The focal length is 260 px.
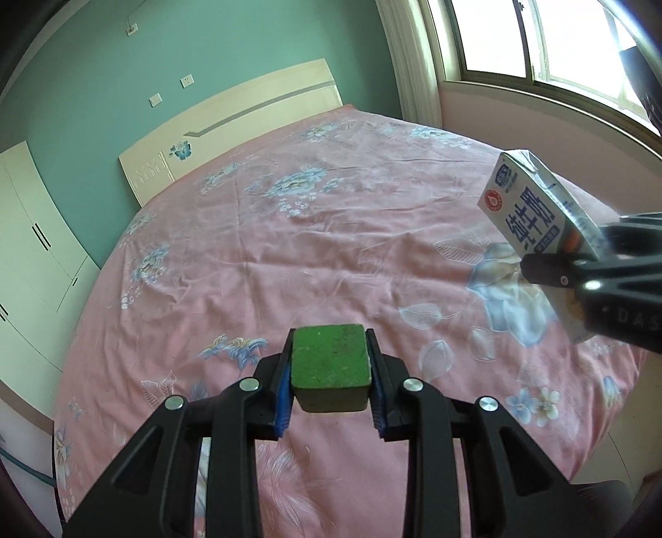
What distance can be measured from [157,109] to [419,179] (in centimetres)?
194.0

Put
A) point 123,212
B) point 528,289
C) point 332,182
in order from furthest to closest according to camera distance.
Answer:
point 123,212, point 332,182, point 528,289

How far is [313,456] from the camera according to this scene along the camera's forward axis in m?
0.243

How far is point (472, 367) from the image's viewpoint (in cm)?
26.7

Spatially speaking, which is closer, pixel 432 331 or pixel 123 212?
pixel 432 331

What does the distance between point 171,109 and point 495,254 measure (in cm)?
212.1

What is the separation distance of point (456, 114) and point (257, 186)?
4.956ft

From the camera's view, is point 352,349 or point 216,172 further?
point 216,172

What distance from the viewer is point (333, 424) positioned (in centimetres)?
27.1

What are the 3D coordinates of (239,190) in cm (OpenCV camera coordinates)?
(-38.0, -34.0, 93.7)

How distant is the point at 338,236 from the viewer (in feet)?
1.699

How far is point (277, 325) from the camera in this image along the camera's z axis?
1.314ft

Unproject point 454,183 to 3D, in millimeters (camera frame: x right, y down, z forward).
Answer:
(306, -233, 564)

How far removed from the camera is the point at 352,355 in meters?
0.092

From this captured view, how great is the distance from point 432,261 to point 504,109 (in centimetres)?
142.3

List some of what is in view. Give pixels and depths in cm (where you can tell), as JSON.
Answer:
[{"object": "window", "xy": [559, 54]}, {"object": "carton", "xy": [528, 211], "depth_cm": 11.3}, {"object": "green block", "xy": [329, 366], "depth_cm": 8.9}, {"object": "pink floral sheet", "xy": [331, 248], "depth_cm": 50.1}]

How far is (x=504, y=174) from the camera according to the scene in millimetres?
118

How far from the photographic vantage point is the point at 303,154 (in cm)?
102.9
